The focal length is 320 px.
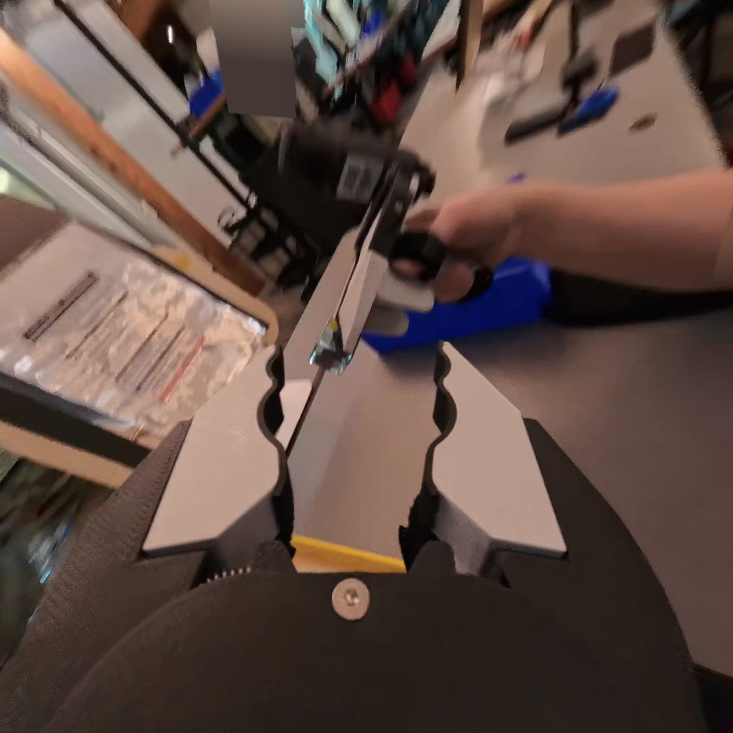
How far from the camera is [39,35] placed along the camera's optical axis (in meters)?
3.67

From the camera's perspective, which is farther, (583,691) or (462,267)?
(462,267)

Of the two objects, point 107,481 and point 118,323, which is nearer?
point 107,481

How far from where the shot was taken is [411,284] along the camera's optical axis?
0.22 m

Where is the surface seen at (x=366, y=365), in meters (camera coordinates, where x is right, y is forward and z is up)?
(-0.002, 0.581, 0.000)

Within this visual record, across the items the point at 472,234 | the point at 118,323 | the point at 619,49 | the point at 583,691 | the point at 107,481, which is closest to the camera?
the point at 583,691

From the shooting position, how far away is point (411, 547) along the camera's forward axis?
1.140 ft

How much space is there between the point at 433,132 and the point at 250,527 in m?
1.42

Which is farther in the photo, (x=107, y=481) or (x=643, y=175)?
(x=643, y=175)

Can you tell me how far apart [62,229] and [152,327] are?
0.17m

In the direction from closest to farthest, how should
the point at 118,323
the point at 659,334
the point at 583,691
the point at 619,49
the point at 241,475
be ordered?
the point at 583,691 → the point at 241,475 → the point at 659,334 → the point at 118,323 → the point at 619,49

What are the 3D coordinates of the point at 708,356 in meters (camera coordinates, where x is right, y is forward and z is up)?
(0.324, 0.314, 0.009)

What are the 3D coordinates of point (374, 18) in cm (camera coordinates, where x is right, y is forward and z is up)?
(9.3, 419.3, 437.8)

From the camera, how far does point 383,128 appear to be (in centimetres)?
401.4

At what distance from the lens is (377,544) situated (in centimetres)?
37.9

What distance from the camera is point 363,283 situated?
0.20 meters

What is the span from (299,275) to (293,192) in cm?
164.5

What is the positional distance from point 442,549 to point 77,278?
567mm

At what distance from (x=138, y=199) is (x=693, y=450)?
3409 mm

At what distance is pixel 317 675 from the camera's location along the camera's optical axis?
42 mm

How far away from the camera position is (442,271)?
0.25m

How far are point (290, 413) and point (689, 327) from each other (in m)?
0.57

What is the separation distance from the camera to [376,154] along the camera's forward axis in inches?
9.88
